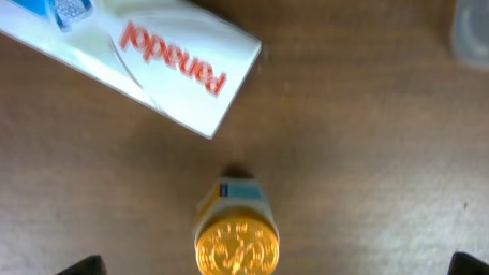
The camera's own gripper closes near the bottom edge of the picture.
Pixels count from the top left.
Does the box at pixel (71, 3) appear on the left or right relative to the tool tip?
Left, no doubt.

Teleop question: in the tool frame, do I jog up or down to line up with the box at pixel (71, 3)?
You'd move up.

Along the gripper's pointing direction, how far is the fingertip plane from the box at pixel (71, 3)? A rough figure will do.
It's 9 cm.

